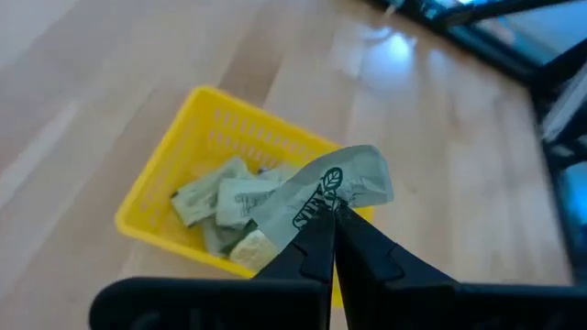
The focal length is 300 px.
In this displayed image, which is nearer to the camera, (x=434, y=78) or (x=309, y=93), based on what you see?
(x=309, y=93)

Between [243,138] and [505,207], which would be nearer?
[243,138]

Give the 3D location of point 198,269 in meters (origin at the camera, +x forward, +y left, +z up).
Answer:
(0.212, 0.070, -0.073)

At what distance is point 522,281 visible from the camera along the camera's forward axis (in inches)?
12.93

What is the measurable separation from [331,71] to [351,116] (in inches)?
2.61

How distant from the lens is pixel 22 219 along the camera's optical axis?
186 millimetres

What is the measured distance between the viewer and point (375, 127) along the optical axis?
345mm

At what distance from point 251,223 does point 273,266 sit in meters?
0.153

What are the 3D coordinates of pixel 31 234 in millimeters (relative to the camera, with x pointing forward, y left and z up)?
(185, 167, -42)

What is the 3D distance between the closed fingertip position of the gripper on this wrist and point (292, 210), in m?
0.016

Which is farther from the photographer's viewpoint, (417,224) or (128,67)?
(417,224)

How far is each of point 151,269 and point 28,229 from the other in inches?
3.08

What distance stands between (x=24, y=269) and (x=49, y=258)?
13mm

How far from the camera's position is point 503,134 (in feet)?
1.455

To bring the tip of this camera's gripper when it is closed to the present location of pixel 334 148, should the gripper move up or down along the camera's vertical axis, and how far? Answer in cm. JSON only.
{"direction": "up", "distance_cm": 3.5}

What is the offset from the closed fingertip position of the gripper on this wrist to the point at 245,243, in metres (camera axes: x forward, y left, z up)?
(0.096, 0.045, -0.033)

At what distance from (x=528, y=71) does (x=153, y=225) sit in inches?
25.28

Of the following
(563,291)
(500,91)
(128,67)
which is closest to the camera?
(563,291)

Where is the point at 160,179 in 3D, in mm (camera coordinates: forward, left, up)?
(191, 87, -7)

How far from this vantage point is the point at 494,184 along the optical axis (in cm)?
38.5

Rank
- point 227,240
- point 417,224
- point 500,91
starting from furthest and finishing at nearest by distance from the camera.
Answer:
point 500,91
point 417,224
point 227,240

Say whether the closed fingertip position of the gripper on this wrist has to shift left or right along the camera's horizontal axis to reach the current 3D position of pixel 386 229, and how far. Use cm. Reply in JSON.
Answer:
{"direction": "right", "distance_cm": 7.8}

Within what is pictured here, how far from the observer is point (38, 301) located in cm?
17.3

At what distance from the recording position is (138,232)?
0.515 ft

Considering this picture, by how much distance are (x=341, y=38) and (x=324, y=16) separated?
0.041 meters

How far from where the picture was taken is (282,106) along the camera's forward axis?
306 mm

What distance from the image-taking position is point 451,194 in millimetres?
345
